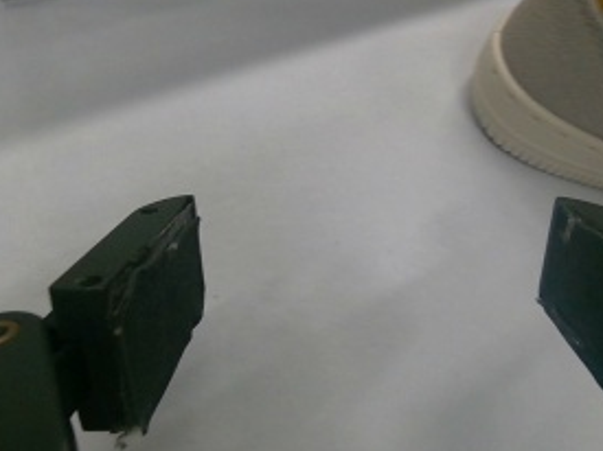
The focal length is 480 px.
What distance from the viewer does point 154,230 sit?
0.082 meters

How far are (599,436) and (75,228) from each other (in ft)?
0.486

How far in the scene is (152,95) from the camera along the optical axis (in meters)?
0.156

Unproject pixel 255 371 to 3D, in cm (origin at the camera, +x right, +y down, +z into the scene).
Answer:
(-1.1, 3.6, 11.8)

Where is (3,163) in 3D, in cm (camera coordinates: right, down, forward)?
(-8.3, -1.7, 13.9)

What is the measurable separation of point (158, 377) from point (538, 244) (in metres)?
0.118

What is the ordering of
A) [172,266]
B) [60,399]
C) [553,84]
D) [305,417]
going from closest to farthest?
[60,399], [172,266], [305,417], [553,84]

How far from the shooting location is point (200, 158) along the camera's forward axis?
0.147 metres

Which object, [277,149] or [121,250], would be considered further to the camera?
[277,149]

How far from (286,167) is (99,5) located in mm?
93

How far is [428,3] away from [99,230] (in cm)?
15.6

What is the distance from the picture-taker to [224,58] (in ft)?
0.550

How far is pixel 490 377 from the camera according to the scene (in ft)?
0.398

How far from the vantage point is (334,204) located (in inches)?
5.63

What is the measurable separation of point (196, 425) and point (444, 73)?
0.145m

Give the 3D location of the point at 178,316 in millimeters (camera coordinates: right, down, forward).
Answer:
(-22, 16, 87)

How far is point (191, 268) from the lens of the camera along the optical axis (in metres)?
0.091

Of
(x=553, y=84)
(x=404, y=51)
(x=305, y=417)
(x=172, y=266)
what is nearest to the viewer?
(x=172, y=266)

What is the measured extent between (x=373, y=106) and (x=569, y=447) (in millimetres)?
118

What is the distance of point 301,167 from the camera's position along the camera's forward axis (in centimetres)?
14.9

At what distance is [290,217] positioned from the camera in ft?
0.457

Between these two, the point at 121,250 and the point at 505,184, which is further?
the point at 505,184
